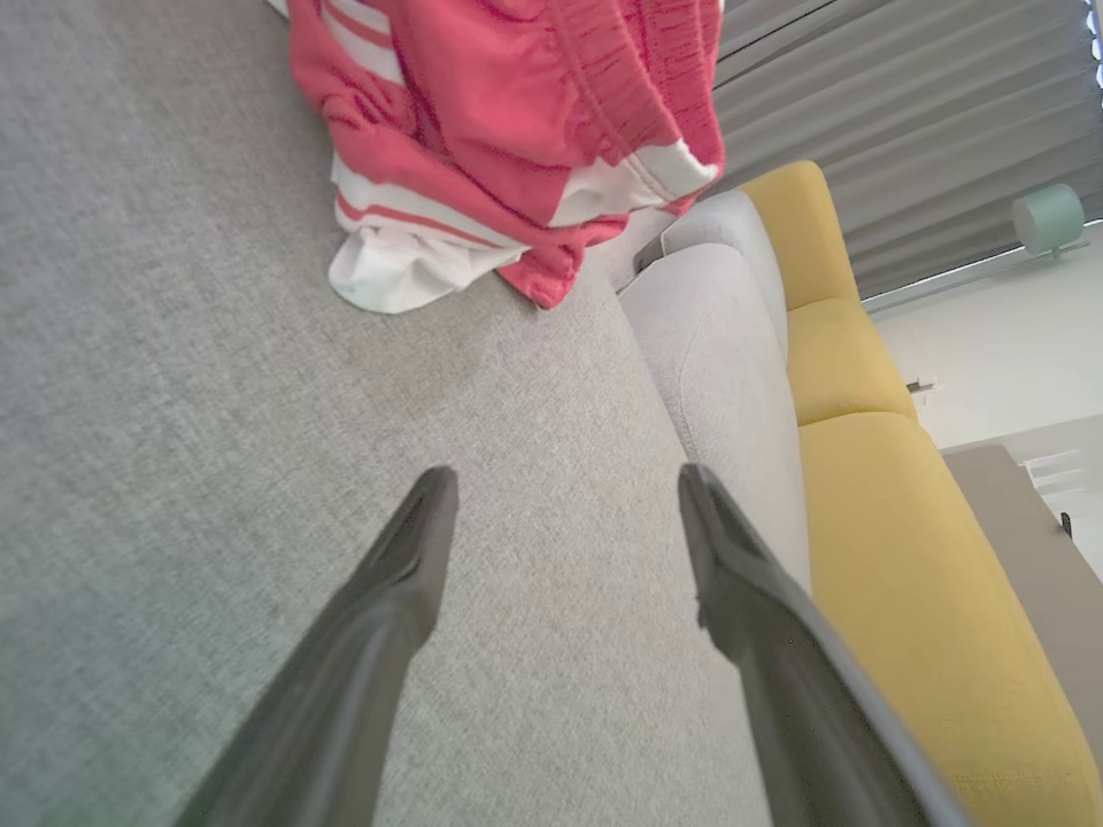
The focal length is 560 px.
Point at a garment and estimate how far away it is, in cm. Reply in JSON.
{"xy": [521, 116], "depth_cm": 14.6}
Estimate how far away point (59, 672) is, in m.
0.09
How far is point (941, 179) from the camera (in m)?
3.01
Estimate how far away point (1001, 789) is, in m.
0.68
